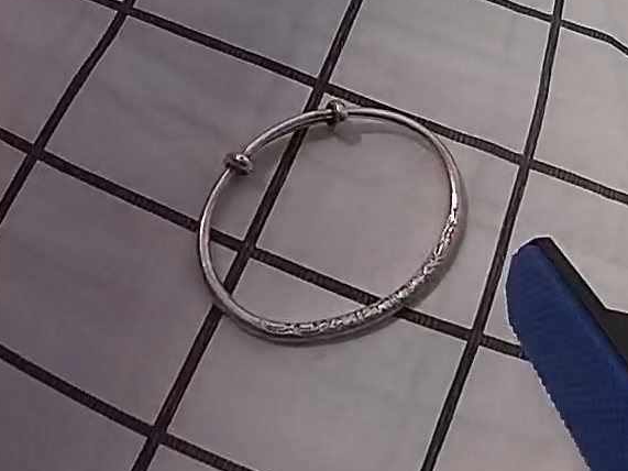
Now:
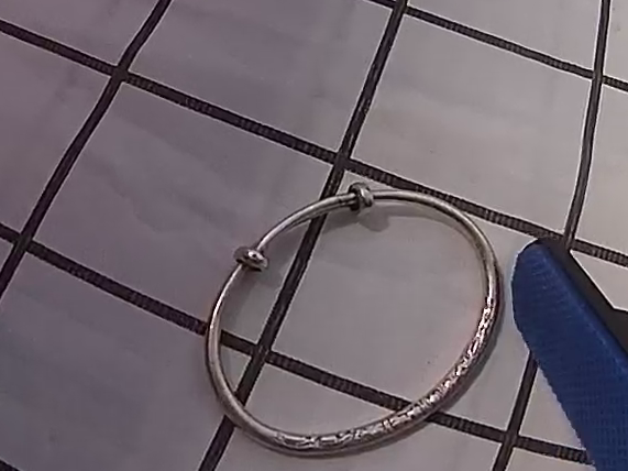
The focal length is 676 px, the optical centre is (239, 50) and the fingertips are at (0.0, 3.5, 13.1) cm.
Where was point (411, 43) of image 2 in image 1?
out of view
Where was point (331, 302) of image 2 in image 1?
[309, 204]
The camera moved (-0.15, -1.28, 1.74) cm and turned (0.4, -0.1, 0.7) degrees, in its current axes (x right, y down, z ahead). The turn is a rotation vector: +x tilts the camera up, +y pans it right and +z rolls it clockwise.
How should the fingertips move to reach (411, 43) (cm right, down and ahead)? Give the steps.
In image 1: out of view, so can't triangulate
Depth ≈ 13.9 cm
Right of the camera = (x - centre x) · depth / focal length = (411 - 239) · 13.9 / 676 = 3.5 cm
Down from the camera = (y - centre y) · depth / focal length = (43 - 50) · 13.9 / 676 = -0.1 cm
Offset = (right, down, depth) - fingertips = (3.5, -0.1, 13.9) - (0.0, 3.5, 13.1) = (3.5, -3.6, 0.8) cm
Between the fingers? no
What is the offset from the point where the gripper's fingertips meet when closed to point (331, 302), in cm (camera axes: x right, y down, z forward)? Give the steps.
In image 1: (309, 204)
Lens distortion: too large to triangulate
Depth ≈ 11.1 cm
Right of the camera ≈ 1.6 cm
Down from the camera ≈ 4.4 cm
Offset = (right, down, depth) - fingertips = (1.6, 4.4, 11.1) - (0.0, 3.5, 13.1) = (1.6, 0.9, -2.0) cm
Between the fingers? yes
